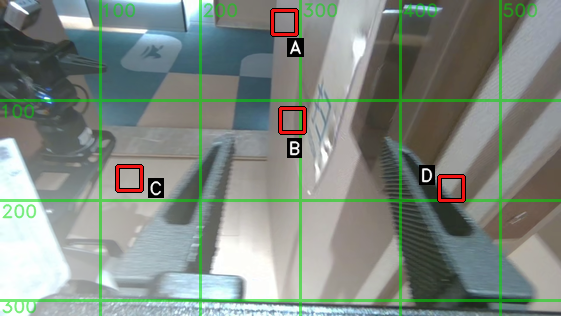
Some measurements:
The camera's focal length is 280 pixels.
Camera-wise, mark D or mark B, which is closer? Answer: Mark D is nearer.
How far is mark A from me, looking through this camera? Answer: It's roughly 72.9 cm from the lens.
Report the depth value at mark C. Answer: It's 129.7 cm away.
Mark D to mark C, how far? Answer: Estimated: 140.0 cm.
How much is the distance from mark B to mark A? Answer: Close to 28.8 cm.
